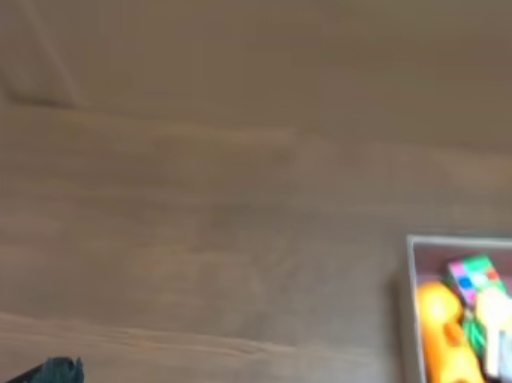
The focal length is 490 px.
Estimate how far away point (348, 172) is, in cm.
77.9
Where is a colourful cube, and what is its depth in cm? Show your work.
Location: (472, 274)
Opposite edges: (450, 288), (497, 273)
Apparent size = √((497 − 450)² + (288 − 273)²) = 49 px
Real size ≈ 6.4 cm
Depth = focal length × real size ÷ apparent size = 490 × 6.4 ÷ 49 = 64.0 cm
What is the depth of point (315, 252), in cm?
69.0
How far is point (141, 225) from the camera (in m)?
0.70
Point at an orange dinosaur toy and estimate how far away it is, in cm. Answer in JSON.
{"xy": [455, 374], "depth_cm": 53.8}
